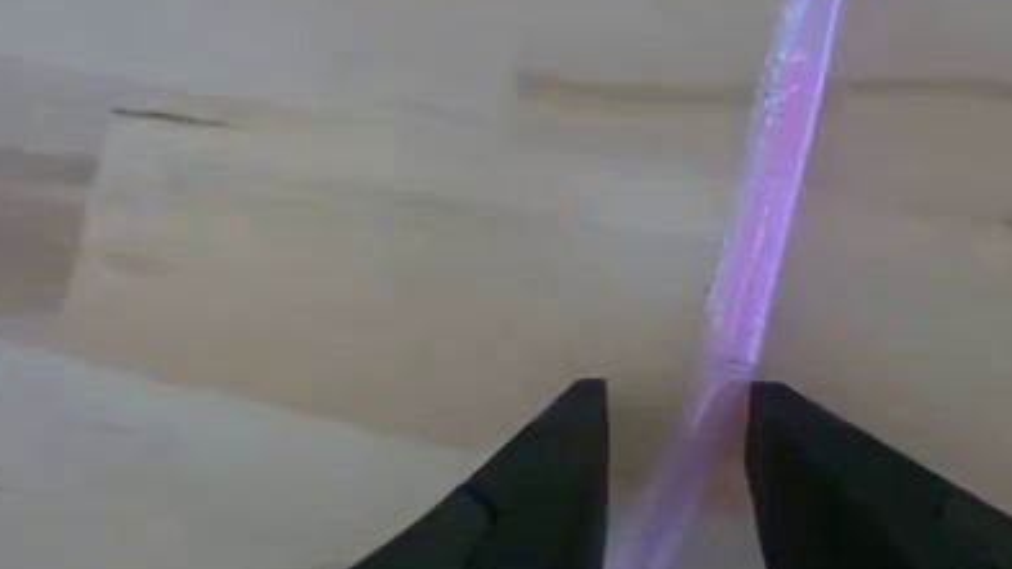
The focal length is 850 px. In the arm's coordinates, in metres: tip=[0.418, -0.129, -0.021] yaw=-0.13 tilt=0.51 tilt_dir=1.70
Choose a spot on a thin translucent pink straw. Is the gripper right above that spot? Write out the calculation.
Thin translucent pink straw: pixel (789, 88)
Spot straight below the gripper: (679, 416)
Offset right in the picture ≈ 0.014 m
Offset up in the picture ≈ 0.034 m
Picture right, in the arm's axes = (cos(yaw), sin(yaw)) = (cos(-0.13), sin(-0.13)) = (0.992, -0.130)
Picture up, in the arm's axes = (-sin(yaw), cos(yaw)) = (0.130, 0.992)
Move = offset right × picture right + offset up × picture up = 0.014 × (0.992, -0.130) + 0.034 × (0.130, 0.992) = (0.018, 0.032) m
Target = tip + move = (0.418, -0.129) + (0.018, 0.032) = (0.436, -0.097) m
Distance to move = √(0.018² + 0.032²) = 0.037 m
Lined up (within 0.02 m)? 0.037 ≥ 0.02, so no
